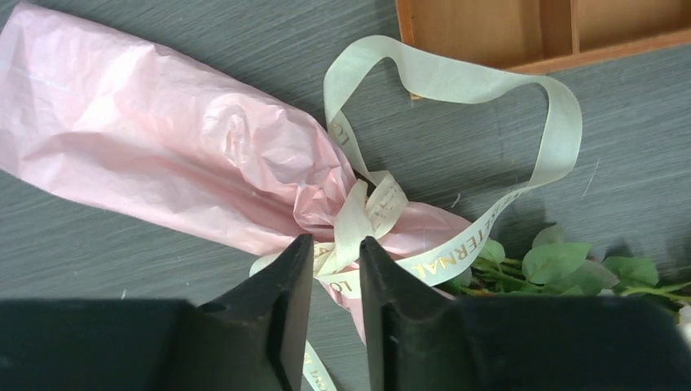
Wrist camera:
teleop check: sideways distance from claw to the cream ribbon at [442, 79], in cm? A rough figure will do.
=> right: 6 cm
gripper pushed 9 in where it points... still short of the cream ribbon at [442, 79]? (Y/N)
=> N
